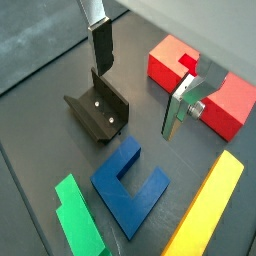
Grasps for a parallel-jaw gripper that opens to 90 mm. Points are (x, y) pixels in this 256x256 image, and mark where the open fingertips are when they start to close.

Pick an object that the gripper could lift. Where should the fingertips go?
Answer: [[104, 217], [128, 187]]

